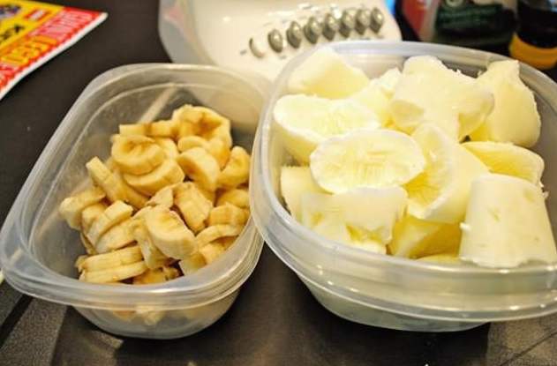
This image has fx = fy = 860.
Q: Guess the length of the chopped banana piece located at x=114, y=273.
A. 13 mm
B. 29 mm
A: B.
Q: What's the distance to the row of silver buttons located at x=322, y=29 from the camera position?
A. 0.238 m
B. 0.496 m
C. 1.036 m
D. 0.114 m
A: B.
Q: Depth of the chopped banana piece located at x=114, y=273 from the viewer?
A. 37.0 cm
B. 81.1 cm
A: A.
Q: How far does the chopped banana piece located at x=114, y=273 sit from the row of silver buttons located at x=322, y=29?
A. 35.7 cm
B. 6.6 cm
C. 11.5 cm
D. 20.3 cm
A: D.
